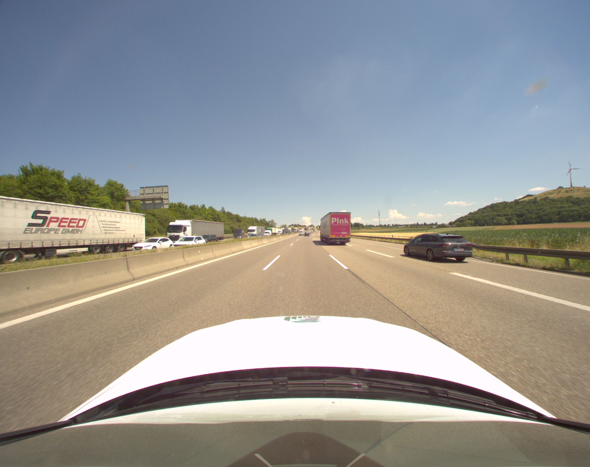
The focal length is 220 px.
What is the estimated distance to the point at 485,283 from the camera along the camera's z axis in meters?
6.60

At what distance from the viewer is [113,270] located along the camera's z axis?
6.99 m

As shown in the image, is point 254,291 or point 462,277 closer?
point 254,291

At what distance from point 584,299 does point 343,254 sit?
11.4m

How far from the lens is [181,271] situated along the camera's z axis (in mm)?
9290

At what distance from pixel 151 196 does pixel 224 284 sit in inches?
1347

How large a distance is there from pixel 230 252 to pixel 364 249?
1164 cm

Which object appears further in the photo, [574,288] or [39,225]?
[39,225]

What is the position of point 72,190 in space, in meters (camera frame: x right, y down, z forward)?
(-44.14, -8.04, 43.04)

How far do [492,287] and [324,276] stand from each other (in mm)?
4752

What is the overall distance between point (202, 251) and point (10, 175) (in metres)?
61.9

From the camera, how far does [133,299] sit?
5.31 meters

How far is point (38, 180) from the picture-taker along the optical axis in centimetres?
3461

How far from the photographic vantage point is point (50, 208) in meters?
15.9

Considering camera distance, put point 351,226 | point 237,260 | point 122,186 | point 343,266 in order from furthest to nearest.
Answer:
point 122,186
point 351,226
point 237,260
point 343,266

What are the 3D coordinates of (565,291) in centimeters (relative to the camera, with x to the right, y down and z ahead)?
(683, 148, 565)

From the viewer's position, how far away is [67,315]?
4360mm

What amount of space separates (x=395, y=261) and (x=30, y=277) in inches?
514

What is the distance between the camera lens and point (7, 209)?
13588 mm

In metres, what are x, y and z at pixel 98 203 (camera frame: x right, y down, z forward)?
(-39.67, -5.70, 43.72)

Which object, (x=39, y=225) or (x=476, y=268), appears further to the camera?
(x=39, y=225)

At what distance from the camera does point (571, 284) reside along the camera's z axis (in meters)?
6.35

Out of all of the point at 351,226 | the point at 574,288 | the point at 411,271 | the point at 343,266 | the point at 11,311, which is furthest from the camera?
the point at 351,226
